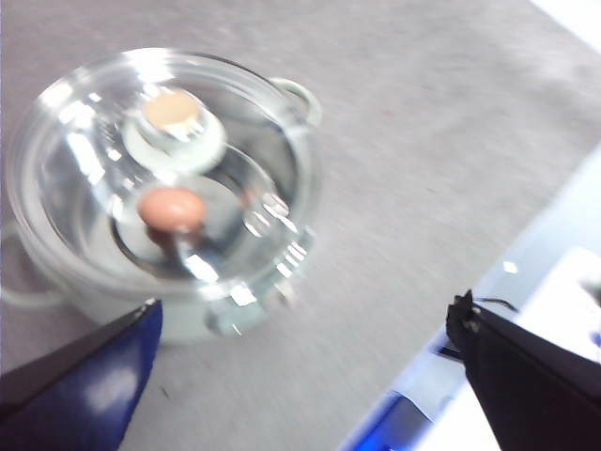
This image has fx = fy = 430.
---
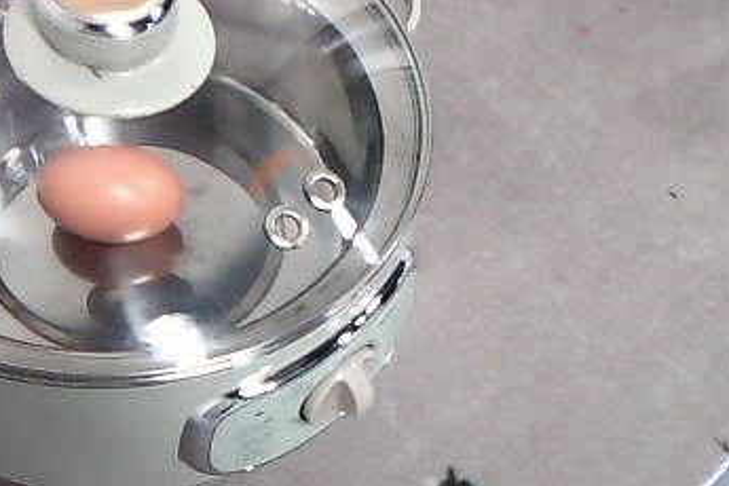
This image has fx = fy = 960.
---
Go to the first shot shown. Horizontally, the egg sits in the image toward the left.
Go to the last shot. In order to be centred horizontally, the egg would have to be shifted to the right.
